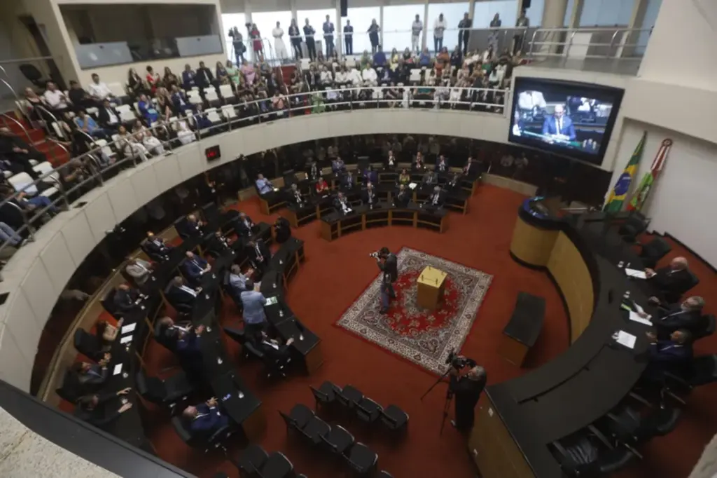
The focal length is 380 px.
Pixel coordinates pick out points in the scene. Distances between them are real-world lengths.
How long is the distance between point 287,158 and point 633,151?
10.6 m

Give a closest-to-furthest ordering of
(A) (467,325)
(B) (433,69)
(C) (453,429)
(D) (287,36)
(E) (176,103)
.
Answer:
(C) (453,429)
(A) (467,325)
(E) (176,103)
(B) (433,69)
(D) (287,36)

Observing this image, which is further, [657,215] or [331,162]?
[331,162]

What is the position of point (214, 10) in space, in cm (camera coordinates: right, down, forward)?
(-571, -905, 1491)

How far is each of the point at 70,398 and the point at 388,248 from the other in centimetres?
740

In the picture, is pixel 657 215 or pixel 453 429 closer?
pixel 453 429

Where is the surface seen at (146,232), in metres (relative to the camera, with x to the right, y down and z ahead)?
(-5.79, -0.18, 10.27)

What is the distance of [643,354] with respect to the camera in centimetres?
525

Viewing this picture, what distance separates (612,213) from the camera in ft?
27.5

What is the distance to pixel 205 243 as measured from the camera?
32.3 ft

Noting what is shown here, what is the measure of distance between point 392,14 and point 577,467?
1915cm

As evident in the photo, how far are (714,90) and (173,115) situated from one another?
13071mm

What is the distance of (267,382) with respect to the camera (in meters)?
6.89

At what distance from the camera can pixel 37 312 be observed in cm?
575

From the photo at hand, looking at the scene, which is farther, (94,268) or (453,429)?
(94,268)

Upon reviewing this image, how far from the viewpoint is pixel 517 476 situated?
4.34 m

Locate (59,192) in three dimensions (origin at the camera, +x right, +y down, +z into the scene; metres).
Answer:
(-5.75, -0.90, 7.23)

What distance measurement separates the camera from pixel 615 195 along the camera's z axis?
9359 mm

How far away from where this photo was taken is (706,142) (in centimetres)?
759

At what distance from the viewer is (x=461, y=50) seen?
1576 cm

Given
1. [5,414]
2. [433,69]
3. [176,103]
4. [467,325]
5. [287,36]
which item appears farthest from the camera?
[287,36]

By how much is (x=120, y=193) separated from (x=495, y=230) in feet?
32.3

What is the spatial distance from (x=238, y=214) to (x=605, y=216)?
30.1 feet
